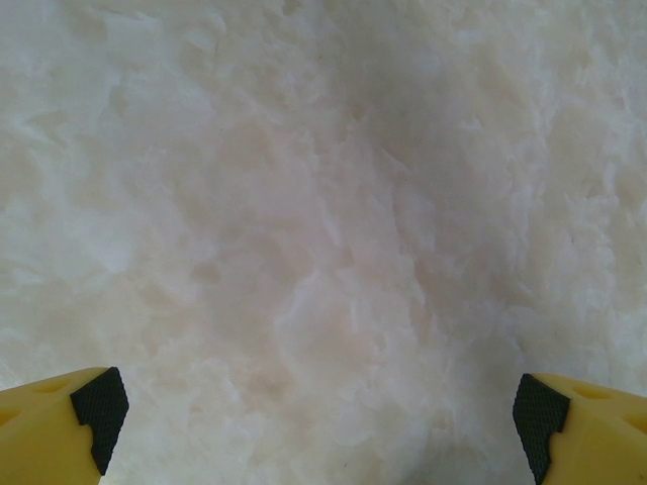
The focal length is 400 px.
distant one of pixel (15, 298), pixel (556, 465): pixel (15, 298)
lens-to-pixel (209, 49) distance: 20.8 centimetres
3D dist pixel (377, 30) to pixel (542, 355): 24.6 centimetres
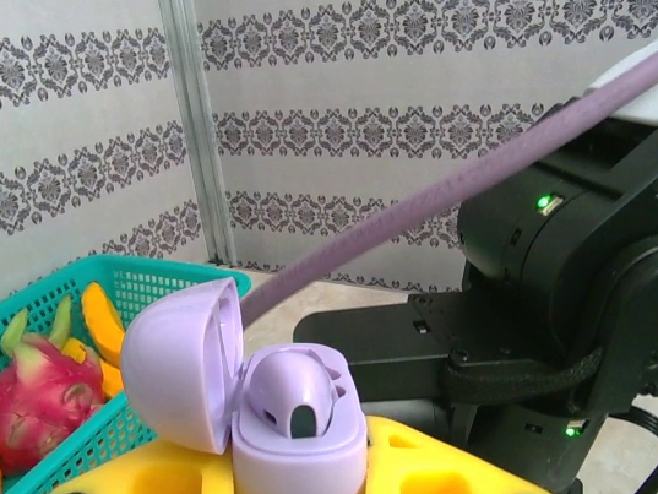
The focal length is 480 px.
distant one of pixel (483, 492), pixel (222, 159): pixel (222, 159)
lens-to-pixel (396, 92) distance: 66.0 centimetres
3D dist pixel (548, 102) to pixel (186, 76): 51.6 centimetres
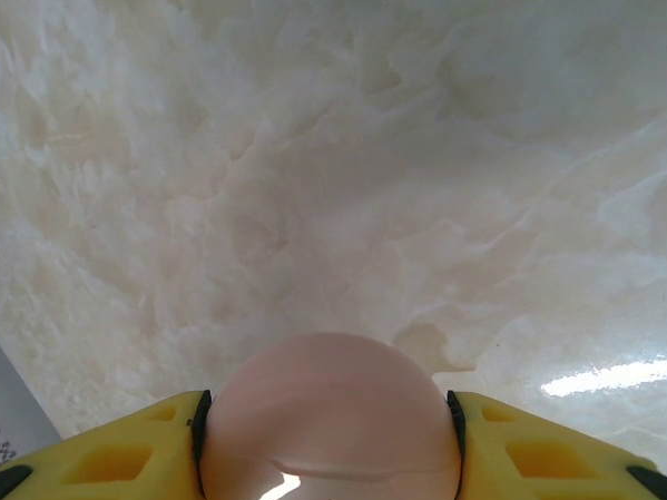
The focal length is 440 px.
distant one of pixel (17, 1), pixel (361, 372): pixel (17, 1)
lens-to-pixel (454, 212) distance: 15.2 centimetres
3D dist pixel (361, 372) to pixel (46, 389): 52.4 centimetres
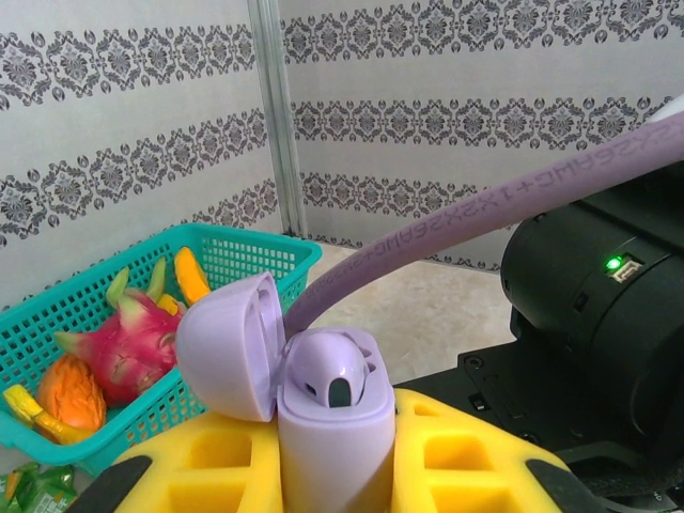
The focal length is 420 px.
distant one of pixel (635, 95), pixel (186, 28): pixel (186, 28)
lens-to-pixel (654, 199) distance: 12.2 centimetres
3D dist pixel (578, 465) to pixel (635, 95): 56.0 centimetres
